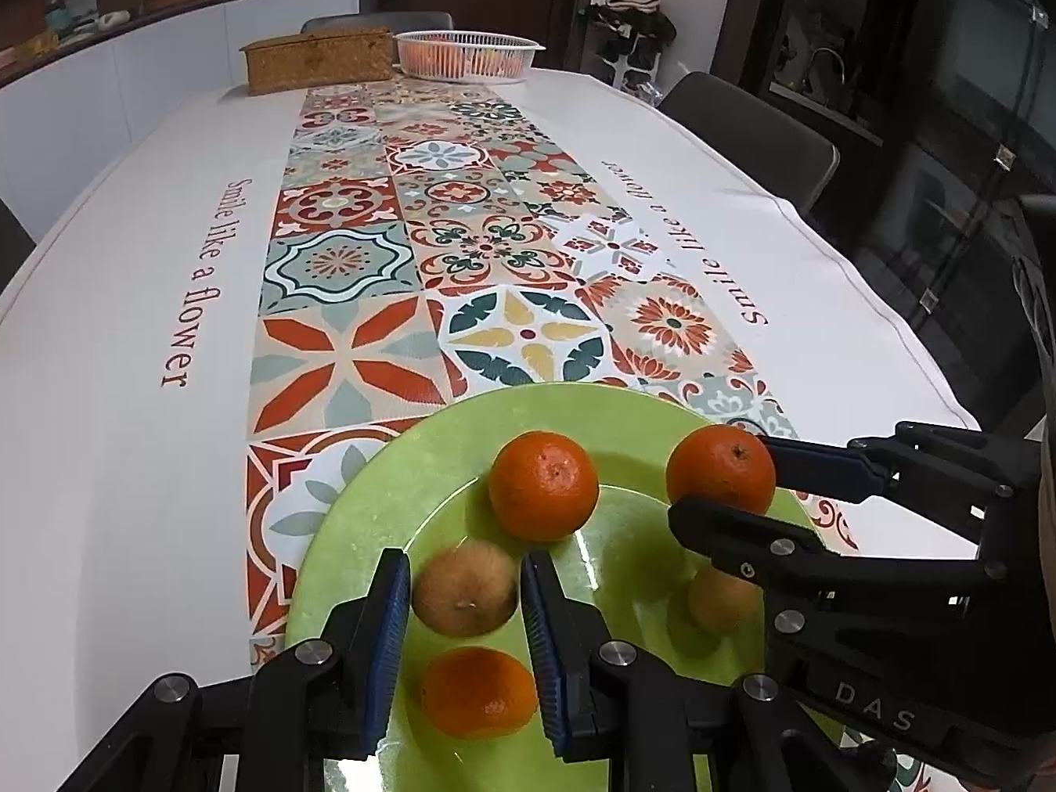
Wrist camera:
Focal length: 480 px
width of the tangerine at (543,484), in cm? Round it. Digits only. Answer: 4
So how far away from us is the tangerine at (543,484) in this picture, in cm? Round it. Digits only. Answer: 16
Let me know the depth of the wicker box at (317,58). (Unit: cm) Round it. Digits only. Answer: 59
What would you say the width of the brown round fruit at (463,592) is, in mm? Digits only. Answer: 25
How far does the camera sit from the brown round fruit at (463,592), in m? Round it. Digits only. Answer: 0.11
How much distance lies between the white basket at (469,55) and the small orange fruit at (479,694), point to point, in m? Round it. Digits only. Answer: 0.89
